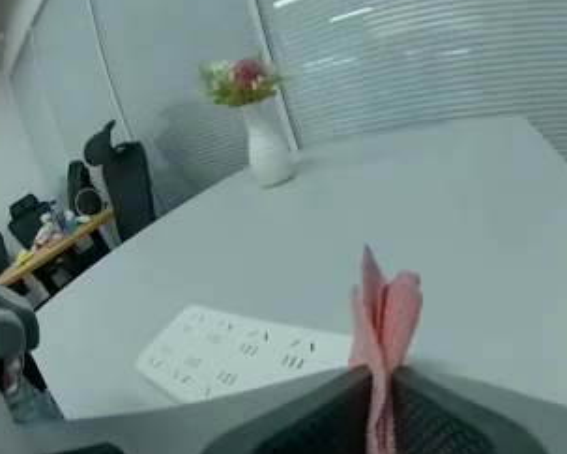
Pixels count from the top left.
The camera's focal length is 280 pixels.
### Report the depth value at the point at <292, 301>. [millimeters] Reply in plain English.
From the viewpoint of this photo, the point at <292, 301> is 285 mm away.

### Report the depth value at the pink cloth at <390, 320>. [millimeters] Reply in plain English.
From the viewpoint of this photo, the pink cloth at <390, 320> is 98 mm away.

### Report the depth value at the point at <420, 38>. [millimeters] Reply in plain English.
From the viewpoint of this photo, the point at <420, 38> is 742 mm away.

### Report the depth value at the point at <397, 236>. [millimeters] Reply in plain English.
From the viewpoint of this photo, the point at <397, 236> is 313 mm away.

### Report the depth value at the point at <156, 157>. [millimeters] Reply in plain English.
From the viewpoint of this photo, the point at <156, 157> is 1759 mm away.

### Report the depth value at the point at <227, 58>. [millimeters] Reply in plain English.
From the viewpoint of this photo, the point at <227, 58> is 1180 mm away.

